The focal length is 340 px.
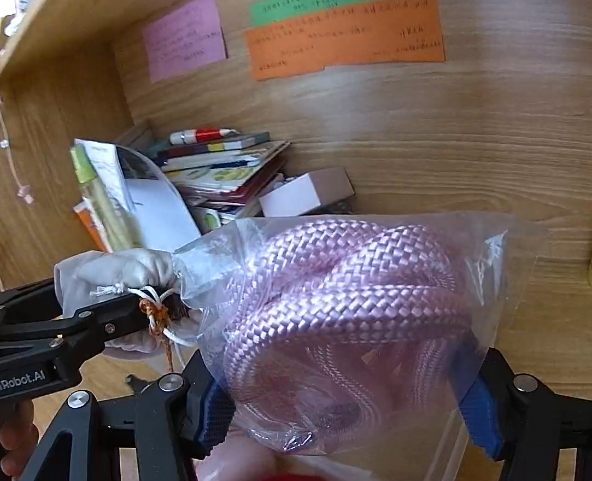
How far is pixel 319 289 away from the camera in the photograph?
0.072 m

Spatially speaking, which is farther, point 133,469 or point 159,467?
point 133,469

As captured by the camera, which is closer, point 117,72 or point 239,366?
point 239,366

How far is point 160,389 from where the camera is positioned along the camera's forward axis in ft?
0.251

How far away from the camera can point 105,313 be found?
0.142 meters

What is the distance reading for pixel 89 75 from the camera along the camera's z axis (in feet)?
1.321

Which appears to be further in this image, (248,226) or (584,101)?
(584,101)

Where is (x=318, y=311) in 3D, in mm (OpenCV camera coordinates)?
(5, 15, 69)

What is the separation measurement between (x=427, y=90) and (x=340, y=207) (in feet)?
0.516

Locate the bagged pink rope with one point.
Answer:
(346, 301)

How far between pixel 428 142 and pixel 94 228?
46.1 centimetres

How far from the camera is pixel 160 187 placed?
1.071ft

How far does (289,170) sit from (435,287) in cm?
35.0

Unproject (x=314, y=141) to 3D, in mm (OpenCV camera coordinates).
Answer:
(19, -110, 367)

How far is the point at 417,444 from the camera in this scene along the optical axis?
19.7 centimetres

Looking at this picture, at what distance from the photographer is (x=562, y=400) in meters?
0.058

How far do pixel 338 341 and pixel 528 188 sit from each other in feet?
0.996

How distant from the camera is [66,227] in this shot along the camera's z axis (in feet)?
1.361
